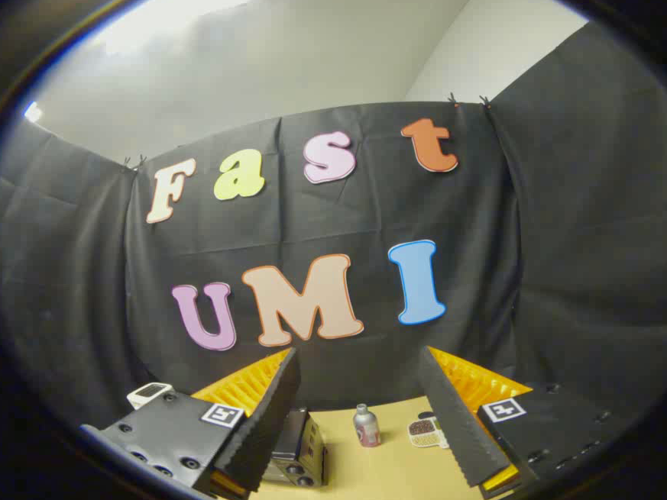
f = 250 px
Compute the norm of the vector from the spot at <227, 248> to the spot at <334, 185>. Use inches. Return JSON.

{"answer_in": 17.7}

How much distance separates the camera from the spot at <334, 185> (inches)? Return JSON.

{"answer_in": 32.6}

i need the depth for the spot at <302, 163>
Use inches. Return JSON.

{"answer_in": 33.7}

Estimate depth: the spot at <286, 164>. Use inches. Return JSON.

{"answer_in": 34.1}

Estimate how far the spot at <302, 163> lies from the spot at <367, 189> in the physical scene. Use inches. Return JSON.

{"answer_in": 10.4}

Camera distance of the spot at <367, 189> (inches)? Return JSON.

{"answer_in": 31.9}

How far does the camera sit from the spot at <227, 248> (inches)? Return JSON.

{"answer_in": 33.0}

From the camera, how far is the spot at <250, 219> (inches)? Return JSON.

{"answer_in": 33.2}

